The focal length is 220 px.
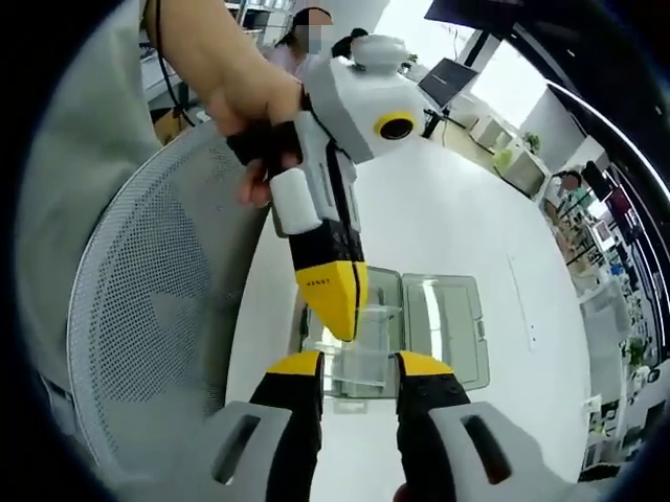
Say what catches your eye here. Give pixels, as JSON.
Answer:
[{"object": "open clear box", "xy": [440, 324]}]

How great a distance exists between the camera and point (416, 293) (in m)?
0.29

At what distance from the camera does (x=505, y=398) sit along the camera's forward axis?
0.895ft

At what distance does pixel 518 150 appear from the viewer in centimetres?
262.3

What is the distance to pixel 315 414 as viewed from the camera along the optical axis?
63mm

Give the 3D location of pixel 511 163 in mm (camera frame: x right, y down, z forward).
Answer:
(2721, -1557, 2806)

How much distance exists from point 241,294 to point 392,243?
10.09 inches

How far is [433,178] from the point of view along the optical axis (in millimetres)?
562

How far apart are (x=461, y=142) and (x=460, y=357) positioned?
399.0 centimetres

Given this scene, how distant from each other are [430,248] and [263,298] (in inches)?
12.11

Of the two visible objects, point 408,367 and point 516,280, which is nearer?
point 408,367

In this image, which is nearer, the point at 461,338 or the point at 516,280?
the point at 461,338

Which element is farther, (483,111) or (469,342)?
(483,111)

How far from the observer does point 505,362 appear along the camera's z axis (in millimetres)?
316

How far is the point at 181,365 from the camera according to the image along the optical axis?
0.17 m

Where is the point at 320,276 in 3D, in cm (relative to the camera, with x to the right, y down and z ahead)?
(-1.5, 1.1, 10.7)

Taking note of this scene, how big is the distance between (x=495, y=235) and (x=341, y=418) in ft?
1.89

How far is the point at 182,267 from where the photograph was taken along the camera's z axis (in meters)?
0.20
